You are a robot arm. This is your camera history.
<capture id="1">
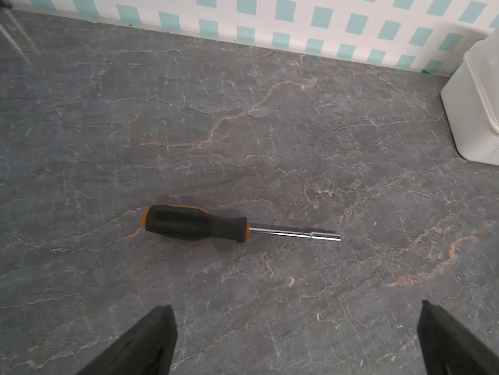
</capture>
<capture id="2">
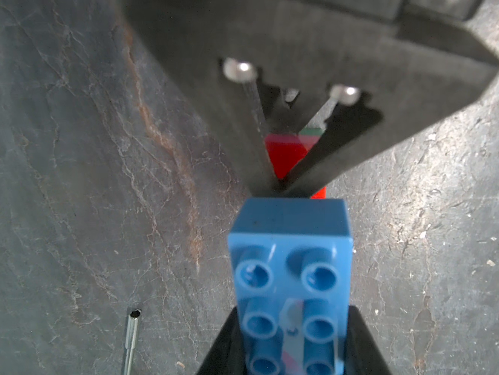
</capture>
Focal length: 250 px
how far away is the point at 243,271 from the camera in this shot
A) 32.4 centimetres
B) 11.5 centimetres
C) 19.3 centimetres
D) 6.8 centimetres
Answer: D
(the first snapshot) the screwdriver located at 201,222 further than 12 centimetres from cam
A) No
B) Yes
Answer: B
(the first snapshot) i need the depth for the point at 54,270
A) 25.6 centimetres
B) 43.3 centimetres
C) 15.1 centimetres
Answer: A
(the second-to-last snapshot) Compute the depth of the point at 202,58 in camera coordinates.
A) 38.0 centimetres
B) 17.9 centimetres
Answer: A
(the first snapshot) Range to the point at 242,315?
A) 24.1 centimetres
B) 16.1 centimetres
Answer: A
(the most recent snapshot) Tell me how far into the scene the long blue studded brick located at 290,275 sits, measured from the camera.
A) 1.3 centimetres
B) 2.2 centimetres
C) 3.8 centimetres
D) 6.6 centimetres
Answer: D
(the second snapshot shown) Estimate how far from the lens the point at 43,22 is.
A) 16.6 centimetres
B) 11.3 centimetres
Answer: A
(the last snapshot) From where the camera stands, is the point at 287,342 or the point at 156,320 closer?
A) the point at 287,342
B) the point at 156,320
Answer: A
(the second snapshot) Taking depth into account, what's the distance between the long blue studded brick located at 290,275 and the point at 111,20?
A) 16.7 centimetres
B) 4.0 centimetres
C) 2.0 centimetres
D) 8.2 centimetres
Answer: A
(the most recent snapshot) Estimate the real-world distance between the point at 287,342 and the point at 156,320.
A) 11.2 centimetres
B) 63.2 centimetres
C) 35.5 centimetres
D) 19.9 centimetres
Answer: D
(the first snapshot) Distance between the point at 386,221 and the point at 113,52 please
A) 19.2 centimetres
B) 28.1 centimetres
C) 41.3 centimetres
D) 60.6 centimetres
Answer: C
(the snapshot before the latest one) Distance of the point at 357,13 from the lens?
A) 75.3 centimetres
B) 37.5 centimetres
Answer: B
